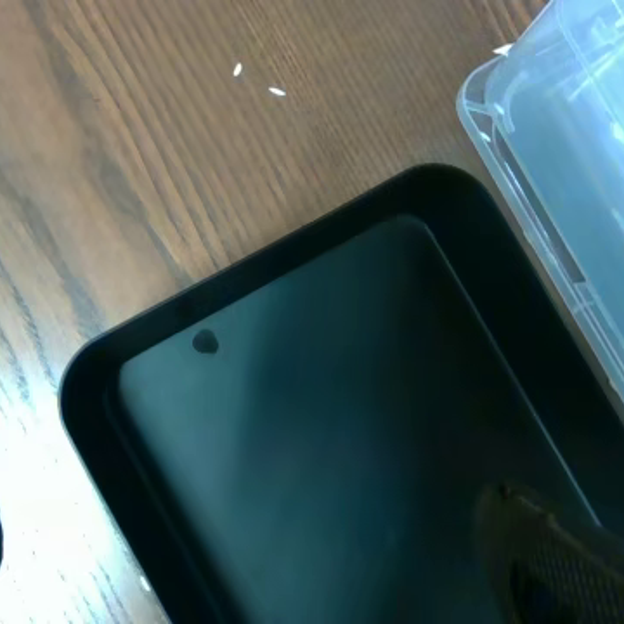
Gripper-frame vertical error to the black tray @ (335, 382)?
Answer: Down: 6.7cm.
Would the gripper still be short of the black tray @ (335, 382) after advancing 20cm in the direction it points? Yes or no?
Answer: No.
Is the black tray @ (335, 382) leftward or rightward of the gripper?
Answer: right
